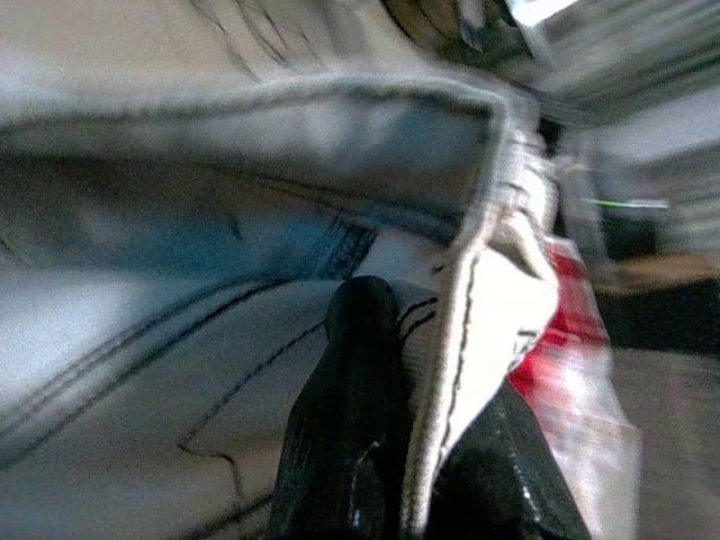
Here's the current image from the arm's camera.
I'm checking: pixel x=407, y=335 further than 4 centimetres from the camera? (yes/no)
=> yes
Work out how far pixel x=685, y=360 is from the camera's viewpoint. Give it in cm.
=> Its depth is about 92.4 centimetres.
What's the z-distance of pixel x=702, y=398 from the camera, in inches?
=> It's roughly 35.0 inches from the lens.
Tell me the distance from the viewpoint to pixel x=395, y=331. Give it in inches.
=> It's 3.0 inches away.
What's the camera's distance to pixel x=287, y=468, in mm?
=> That's 63 millimetres.
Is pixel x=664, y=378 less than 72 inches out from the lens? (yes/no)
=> yes
